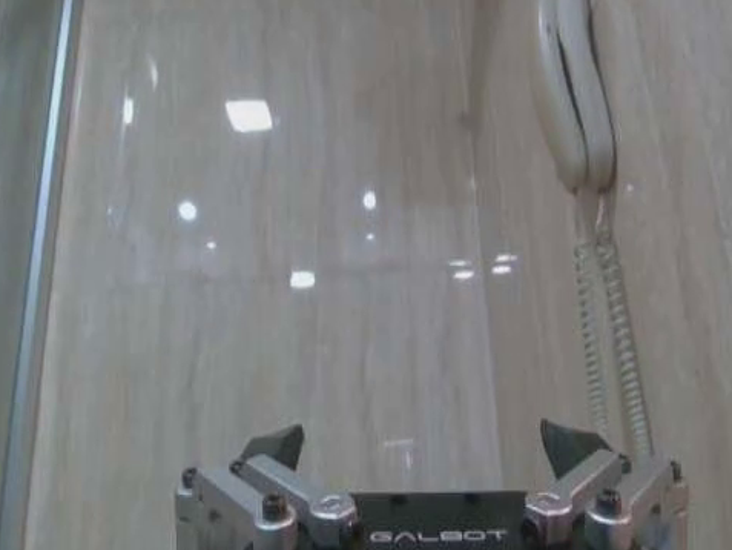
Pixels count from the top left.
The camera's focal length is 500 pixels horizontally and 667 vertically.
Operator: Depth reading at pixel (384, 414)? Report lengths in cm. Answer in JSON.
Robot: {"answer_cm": 73.6}
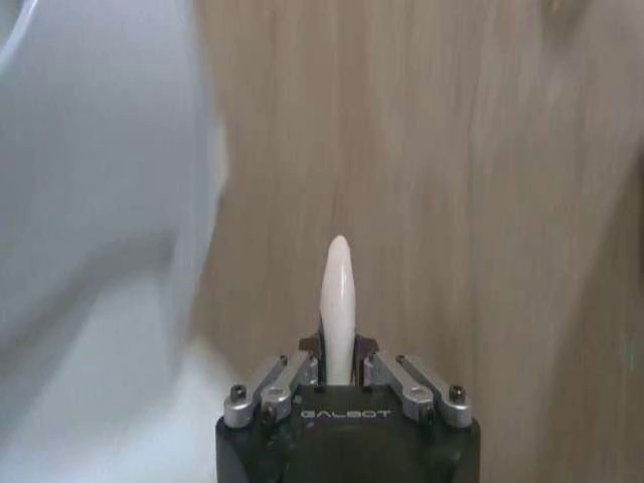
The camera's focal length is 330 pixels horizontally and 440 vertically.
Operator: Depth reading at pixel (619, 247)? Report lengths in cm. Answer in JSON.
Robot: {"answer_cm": 33.7}
